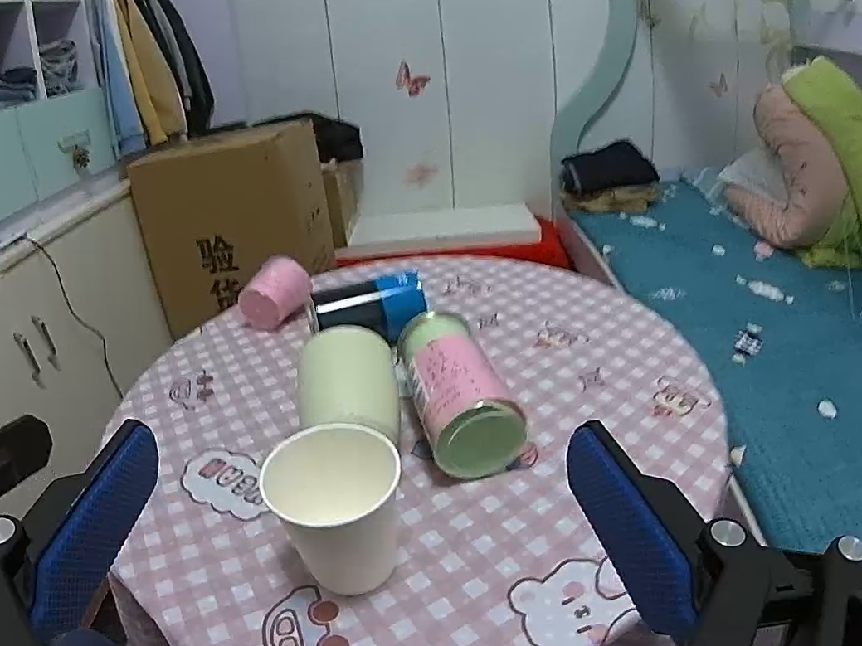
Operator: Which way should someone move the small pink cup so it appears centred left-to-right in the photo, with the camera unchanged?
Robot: right
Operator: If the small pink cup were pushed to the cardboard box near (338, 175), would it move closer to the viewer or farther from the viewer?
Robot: farther
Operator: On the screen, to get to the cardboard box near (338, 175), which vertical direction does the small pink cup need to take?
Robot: up
